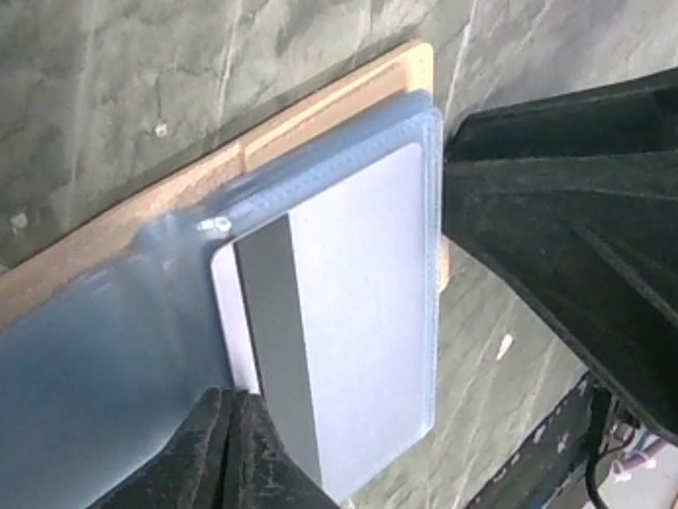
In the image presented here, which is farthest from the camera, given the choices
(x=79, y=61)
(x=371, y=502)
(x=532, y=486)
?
(x=532, y=486)

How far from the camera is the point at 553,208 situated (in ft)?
0.547

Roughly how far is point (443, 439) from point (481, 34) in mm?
138

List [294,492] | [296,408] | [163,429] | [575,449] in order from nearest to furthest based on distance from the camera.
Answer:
[294,492] → [163,429] → [296,408] → [575,449]

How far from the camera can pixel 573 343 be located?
176mm

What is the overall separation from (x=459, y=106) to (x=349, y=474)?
97 millimetres

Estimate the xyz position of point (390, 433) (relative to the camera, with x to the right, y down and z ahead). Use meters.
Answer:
(0.013, 0.046, 0.195)

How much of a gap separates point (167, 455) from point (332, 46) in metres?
0.089

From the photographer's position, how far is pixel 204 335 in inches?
5.52

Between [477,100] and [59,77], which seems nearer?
[59,77]

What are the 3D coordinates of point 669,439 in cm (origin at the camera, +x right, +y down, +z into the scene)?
(7.0, 4.0, 16.8)

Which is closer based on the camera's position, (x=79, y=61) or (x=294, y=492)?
(x=294, y=492)

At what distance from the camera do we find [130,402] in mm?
133

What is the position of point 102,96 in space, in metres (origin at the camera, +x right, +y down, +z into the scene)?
(-0.036, -0.024, 0.117)

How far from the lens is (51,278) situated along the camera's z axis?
118 mm

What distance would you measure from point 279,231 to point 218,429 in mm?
42

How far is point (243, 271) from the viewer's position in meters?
0.140

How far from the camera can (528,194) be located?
0.550ft

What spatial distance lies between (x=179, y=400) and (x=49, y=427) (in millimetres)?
26

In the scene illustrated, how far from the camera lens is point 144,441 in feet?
0.449

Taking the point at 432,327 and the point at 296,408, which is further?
the point at 432,327

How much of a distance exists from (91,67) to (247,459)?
0.062 meters

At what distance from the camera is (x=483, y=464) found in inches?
12.17
